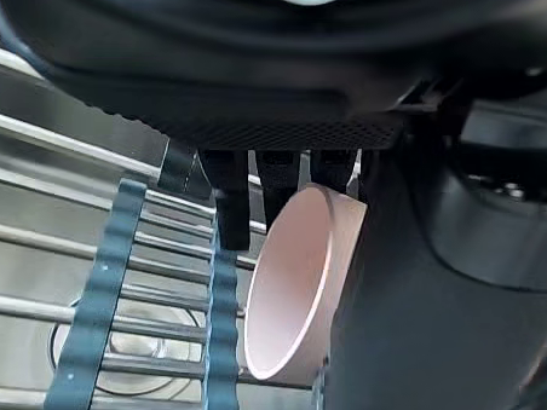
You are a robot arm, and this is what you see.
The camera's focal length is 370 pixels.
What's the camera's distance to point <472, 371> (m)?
0.06
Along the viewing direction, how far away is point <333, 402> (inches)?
3
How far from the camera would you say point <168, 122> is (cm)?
8
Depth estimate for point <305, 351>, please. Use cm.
12
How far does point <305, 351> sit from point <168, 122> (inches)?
3
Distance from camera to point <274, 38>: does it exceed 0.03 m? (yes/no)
Yes.
